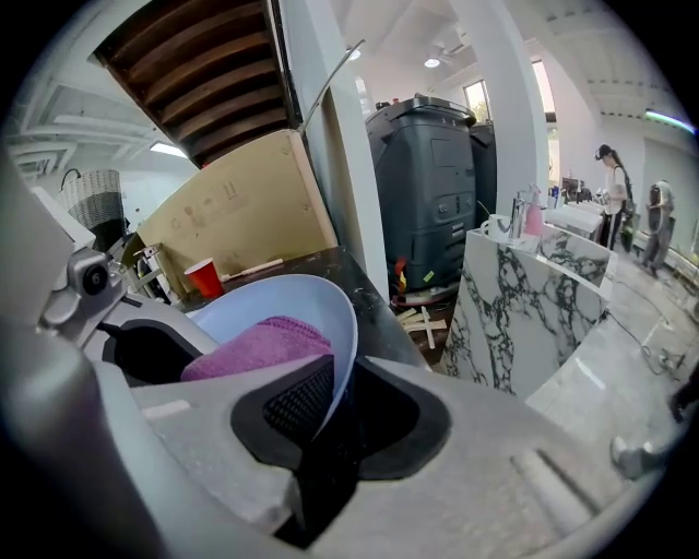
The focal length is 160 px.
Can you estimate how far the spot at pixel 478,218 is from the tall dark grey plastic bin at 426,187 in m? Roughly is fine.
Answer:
0.50
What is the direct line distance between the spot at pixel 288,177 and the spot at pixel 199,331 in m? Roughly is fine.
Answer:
0.33
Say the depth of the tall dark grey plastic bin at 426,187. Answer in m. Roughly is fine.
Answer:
0.63
